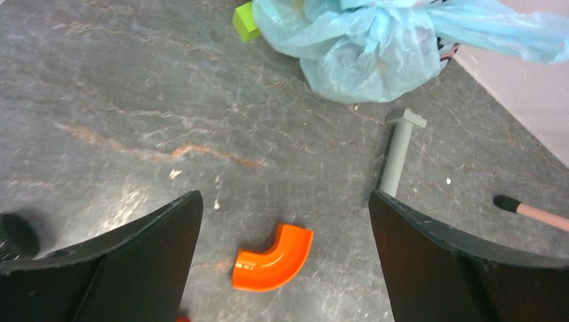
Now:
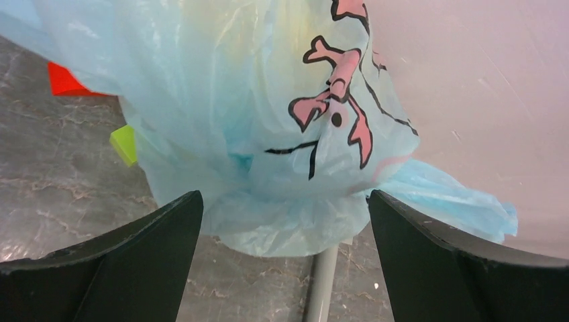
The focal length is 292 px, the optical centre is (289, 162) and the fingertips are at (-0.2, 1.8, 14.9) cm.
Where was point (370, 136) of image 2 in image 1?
out of view
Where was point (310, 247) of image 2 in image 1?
[385, 93]
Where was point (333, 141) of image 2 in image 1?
out of view
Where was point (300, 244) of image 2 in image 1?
[376, 85]
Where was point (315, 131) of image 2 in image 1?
out of view
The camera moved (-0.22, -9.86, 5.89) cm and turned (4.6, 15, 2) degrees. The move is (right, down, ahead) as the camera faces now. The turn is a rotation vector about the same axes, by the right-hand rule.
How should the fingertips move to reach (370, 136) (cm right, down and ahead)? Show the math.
Same point in image 1: out of view, so can't triangulate
Estimated depth ≈ 14.1 cm
Right of the camera = (x − centre x) × depth / focal length = (370 − 289) × 14.1 / 292 = 3.9 cm
Down from the camera = (y − centre y) × depth / focal length = (136 − 162) × 14.1 / 292 = -1.3 cm
Offset = (right, down, depth) − fingertips = (3.9, -1.3, 14.1) − (-0.2, 1.8, 14.9) = (4.1, -3.1, -0.8) cm
Between the fingers? no
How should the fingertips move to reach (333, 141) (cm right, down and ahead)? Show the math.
Same point in image 1: out of view, so can't triangulate
Estimated depth ≈ 13.3 cm
Right of the camera = (x − centre x) × depth / focal length = (333 − 289) × 13.3 / 292 = 2.0 cm
Down from the camera = (y − centre y) × depth / focal length = (141 − 162) × 13.3 / 292 = -1.0 cm
Offset = (right, down, depth) − fingertips = (2.0, -1.0, 13.3) − (-0.2, 1.8, 14.9) = (2.2, -2.8, -1.6) cm
Between the fingers? no
